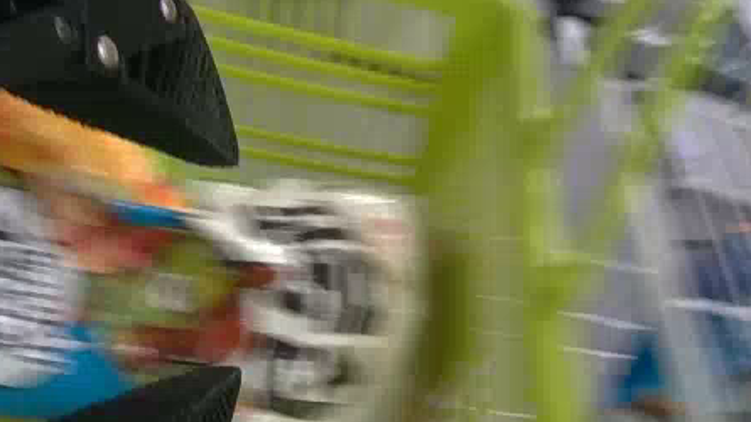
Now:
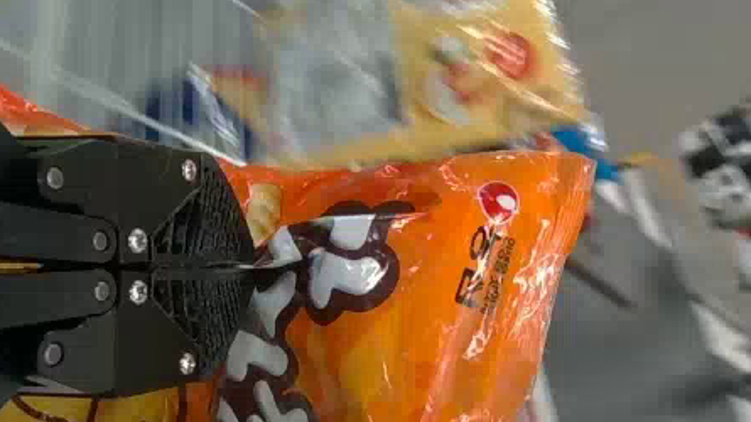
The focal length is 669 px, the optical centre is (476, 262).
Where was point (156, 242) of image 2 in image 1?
moved
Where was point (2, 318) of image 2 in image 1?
on the gripper
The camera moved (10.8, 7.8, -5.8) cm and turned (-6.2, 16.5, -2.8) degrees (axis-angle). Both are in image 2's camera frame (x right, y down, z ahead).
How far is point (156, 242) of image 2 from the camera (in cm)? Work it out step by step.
Match in image 1: it moved, so can't triangulate
Depth ≈ 13.9 cm
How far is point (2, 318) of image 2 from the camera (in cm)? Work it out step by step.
Match in image 1: it moves with the camera, so can't triangulate
Depth ≈ 10.5 cm
